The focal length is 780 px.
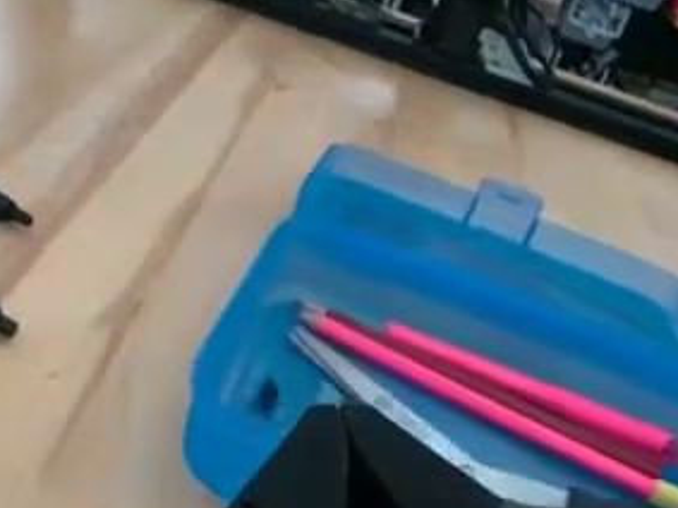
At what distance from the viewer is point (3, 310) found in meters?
0.275

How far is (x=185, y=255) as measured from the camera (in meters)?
0.343

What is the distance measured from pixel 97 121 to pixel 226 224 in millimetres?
105

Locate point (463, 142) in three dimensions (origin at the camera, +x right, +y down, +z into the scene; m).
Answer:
(0.088, -0.079, 0.577)

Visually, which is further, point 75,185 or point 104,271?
point 75,185

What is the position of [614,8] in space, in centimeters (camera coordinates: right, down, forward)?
(67.8, -60.9, 204.4)

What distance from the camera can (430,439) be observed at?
11.32 inches

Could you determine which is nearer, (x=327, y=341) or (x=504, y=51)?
(x=327, y=341)

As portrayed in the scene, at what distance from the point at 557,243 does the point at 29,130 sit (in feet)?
0.960

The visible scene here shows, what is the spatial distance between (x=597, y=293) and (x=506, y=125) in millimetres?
235

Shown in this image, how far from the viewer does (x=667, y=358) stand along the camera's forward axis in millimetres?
337

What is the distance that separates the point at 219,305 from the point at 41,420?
0.098m

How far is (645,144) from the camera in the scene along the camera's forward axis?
0.699m

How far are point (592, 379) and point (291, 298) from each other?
0.435 feet

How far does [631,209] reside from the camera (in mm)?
573

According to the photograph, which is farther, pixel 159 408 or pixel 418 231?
pixel 418 231

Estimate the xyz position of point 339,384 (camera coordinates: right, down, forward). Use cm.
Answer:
(-0.1, 5.1, 30.3)

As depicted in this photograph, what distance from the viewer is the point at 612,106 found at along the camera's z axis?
727 millimetres

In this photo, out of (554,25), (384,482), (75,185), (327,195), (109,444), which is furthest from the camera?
(554,25)

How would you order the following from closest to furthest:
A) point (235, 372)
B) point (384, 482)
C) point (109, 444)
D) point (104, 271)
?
1. point (384, 482)
2. point (109, 444)
3. point (235, 372)
4. point (104, 271)

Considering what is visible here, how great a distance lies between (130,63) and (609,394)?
347 millimetres

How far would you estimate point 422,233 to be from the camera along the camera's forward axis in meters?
0.433

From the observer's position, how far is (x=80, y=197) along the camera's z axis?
352mm
